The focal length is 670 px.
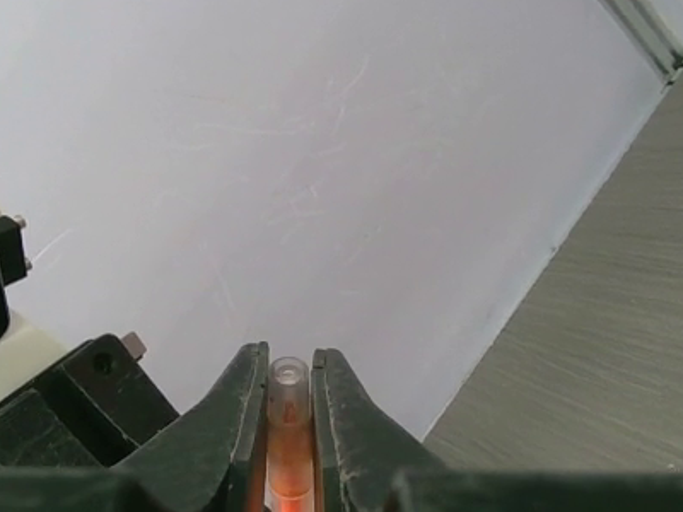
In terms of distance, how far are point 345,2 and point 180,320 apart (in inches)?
14.50

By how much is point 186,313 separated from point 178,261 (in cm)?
5.2

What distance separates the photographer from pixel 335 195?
2.342 ft

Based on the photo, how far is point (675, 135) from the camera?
0.722 m

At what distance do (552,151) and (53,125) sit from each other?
56.2 centimetres

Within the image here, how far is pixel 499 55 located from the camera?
0.781 m

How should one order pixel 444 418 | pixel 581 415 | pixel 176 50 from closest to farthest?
pixel 581 415, pixel 176 50, pixel 444 418

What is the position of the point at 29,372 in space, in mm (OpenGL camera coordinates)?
(-97, -36, -201)

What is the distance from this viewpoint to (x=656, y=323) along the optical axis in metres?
0.582

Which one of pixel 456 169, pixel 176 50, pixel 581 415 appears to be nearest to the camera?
pixel 581 415

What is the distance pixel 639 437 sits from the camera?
52.4 cm

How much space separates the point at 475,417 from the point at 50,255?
44.1 cm

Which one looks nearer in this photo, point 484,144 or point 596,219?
point 596,219

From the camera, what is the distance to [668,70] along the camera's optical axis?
83.1cm

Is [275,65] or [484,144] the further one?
[484,144]

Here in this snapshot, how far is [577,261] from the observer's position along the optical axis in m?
0.708

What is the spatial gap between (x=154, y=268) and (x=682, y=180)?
0.520 m

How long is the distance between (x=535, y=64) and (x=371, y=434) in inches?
30.78

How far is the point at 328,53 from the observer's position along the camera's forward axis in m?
0.701

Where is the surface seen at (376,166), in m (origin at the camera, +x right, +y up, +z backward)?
(0.037, 0.096, -0.731)

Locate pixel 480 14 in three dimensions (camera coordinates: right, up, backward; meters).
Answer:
(0.154, 0.269, -0.766)

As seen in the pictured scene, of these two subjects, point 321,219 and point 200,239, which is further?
point 321,219

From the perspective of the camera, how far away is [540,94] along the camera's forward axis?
0.809m
